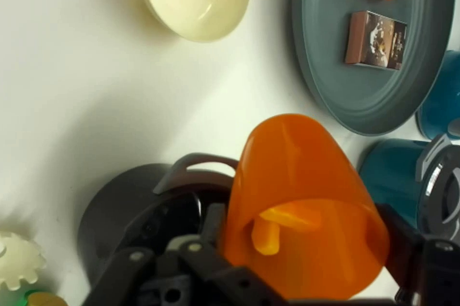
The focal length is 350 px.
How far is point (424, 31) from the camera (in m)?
0.415
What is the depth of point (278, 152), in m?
0.164
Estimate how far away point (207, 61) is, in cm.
28.1
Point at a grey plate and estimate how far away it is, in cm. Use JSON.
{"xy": [372, 97], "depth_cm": 39.4}
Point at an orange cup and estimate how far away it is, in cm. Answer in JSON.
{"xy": [306, 234], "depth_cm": 18.6}
